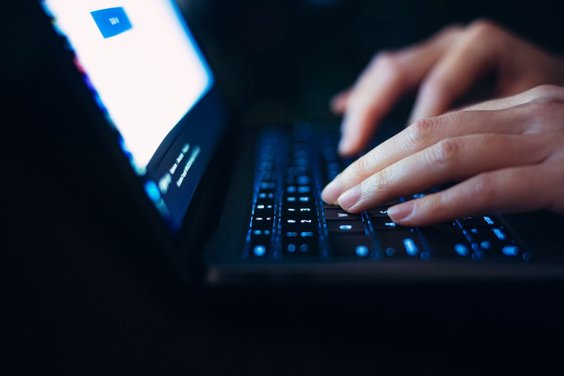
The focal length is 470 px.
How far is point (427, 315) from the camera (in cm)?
16.9
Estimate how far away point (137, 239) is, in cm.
21.1
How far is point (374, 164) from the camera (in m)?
0.202
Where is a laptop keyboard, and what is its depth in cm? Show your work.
Pixel: (339, 228)
Opposite edges: (255, 188), (526, 260)
Size in the image = √((526 − 255)² + (260 − 188)²) = 280 px
True size ≈ 11.0 cm
Depth = focal length × true size / size in the image = 470 × 11.0 / 280 = 18.5 cm
